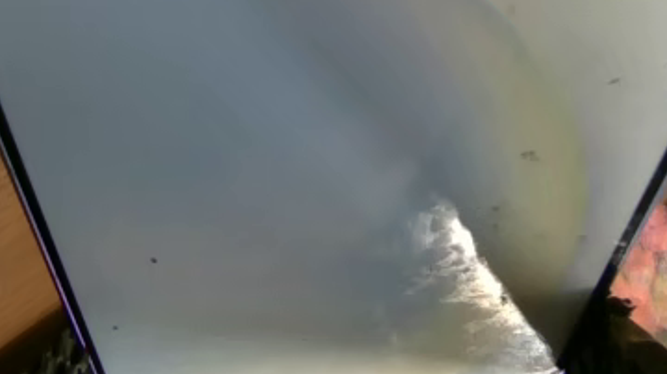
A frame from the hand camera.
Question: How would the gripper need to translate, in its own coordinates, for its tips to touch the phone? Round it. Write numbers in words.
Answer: one centimetre right, then six centimetres up, then one centimetre back

